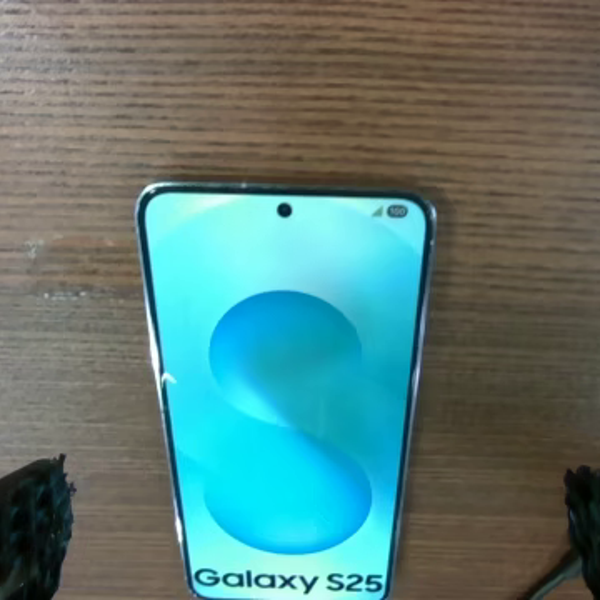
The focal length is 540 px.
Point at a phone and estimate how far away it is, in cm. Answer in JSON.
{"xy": [287, 267], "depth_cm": 13.3}
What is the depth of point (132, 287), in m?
0.144
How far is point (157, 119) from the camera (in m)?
0.126
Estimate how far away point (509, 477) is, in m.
0.175
